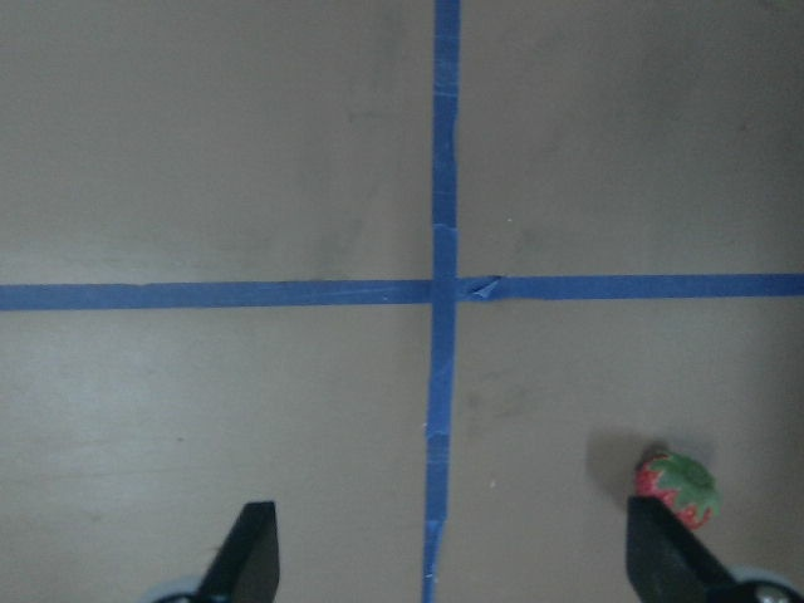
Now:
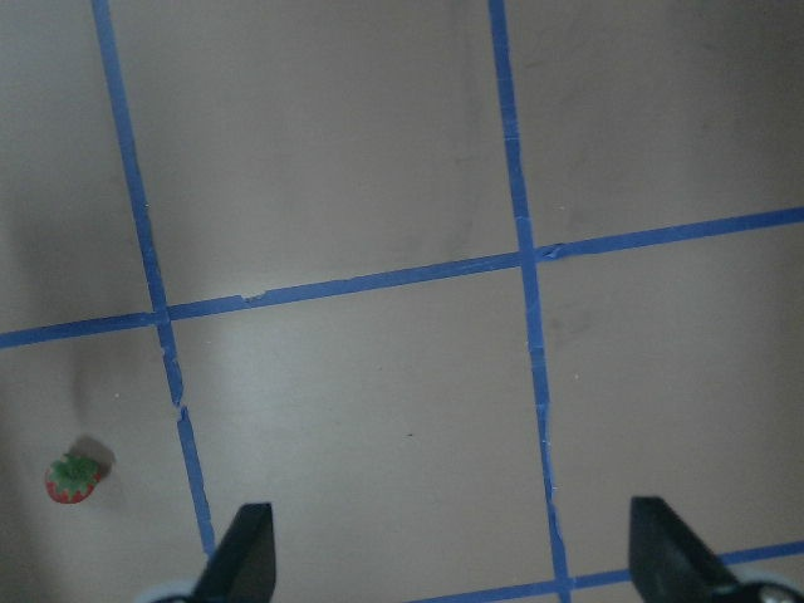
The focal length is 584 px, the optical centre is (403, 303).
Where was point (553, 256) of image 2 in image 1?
[484, 295]
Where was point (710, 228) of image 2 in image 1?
[721, 286]
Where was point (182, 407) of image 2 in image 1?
out of view
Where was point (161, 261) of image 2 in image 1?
out of view
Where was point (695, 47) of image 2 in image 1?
[746, 3]
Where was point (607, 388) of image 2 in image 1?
[536, 506]
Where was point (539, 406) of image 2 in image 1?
[430, 523]
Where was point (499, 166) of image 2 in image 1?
[419, 136]
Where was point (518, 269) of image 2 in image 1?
[427, 307]
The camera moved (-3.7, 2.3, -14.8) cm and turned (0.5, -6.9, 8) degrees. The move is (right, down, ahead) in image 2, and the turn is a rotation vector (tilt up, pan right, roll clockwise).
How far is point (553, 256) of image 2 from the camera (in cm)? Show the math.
In image 1: (484, 295)
Lens distortion: small
Corrected for the turn = (484, 295) rotated by (-0.5, 6.9, -8) degrees = (555, 284)
Parallax in y = 284 - 256 = 28 px
Pixels from centre = 284 - 303 = -19 px
Depth = (focal length * move down - pixels from centre * move ahead) / parallax = (584 * 2.3 - (-19) * (-14.8)) / 28 = (1343.2 - 281.2) / 28 = 1062 / 28 = 37.9 cm
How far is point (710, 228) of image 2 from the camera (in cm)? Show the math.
In image 1: (721, 286)
Lens distortion: small
Corrected for the turn = (721, 286) rotated by (-0.5, 6.9, -8) degrees = (813, 237)
Parallax in x = 813 - 710 = 103 px
Pixels from centre = 813 - 403 = 410 px
Depth = (focal length * move right - pixels from centre * move ahead) / parallax = (584 * (-3.7) - 410 * (-14.8)) / 103 = (-2160.8 - (-6068)) / 103 = 3907.2 / 103 = 37.9 cm
